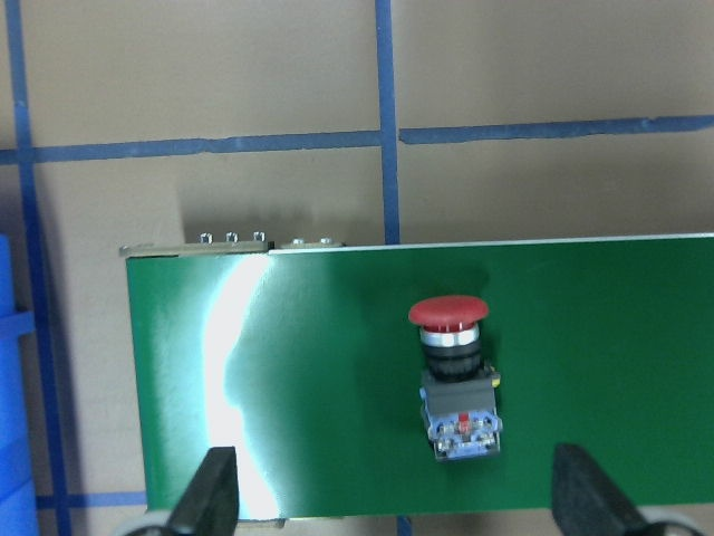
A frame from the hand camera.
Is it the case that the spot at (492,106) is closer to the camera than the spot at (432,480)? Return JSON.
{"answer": false}

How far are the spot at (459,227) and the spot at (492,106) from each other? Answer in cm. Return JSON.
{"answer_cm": 8.0}

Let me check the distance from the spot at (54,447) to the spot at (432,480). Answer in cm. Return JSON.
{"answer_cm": 26.2}

